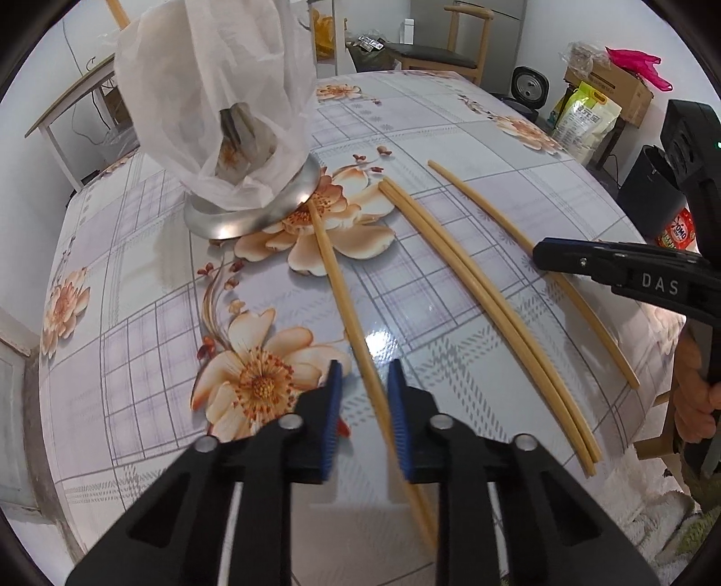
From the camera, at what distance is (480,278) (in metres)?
0.150

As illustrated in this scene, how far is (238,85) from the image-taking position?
0.285 feet

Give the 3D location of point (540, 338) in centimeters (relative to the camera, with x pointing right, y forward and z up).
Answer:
(10.3, 13.5, -2.0)

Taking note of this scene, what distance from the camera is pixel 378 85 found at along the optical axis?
0.321m

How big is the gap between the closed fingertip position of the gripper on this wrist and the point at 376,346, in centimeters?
1.7

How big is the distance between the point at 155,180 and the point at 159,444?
27.5 cm

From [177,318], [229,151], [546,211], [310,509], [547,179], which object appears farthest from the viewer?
[547,179]

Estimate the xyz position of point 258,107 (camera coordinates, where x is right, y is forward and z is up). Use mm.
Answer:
(-51, 105, 97)

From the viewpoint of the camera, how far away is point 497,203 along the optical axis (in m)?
0.189

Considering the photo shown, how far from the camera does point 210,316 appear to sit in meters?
0.146

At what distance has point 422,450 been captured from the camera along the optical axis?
70mm

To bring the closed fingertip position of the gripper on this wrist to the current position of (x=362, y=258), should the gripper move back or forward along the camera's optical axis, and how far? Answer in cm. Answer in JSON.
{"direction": "forward", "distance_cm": 3.2}

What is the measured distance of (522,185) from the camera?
204 millimetres

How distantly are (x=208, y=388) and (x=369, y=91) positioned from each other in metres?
0.400

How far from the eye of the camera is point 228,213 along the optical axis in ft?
0.549

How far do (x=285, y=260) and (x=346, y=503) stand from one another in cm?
13.7

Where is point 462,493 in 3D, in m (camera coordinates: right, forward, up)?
(0.024, 0.050, -0.044)

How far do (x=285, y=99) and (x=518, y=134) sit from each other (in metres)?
0.298

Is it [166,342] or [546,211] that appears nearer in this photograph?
[166,342]

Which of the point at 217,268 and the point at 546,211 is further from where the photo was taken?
the point at 546,211

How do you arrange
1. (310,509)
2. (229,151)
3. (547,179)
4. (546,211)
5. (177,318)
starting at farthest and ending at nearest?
(547,179)
(546,211)
(177,318)
(229,151)
(310,509)

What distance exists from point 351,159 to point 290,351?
169 millimetres

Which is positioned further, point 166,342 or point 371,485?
point 166,342

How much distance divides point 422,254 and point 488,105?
336 millimetres

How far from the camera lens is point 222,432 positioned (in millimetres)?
115

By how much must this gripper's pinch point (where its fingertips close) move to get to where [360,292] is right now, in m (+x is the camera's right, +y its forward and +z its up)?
(0.000, 0.021, 0.041)

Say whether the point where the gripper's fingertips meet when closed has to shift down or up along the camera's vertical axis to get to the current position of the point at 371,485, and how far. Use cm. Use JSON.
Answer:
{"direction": "down", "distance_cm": 4.6}
